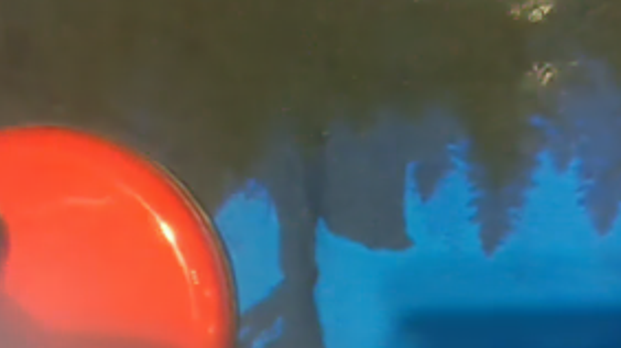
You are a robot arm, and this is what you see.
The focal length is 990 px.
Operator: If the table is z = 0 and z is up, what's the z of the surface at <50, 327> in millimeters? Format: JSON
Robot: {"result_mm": 24}
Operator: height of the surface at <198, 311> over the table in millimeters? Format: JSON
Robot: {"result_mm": 18}
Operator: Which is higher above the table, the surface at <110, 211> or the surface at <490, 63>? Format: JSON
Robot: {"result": "surface at <110, 211>"}
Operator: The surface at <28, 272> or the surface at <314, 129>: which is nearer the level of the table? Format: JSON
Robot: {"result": "surface at <314, 129>"}
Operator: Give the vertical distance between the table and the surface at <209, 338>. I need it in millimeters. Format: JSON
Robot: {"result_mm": 16}
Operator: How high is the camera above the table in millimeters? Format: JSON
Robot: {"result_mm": 362}
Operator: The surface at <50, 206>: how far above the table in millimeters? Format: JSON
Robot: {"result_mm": 23}
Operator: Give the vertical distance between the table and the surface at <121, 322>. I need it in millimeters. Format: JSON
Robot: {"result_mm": 22}
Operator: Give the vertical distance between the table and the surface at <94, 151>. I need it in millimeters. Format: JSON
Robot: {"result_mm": 18}
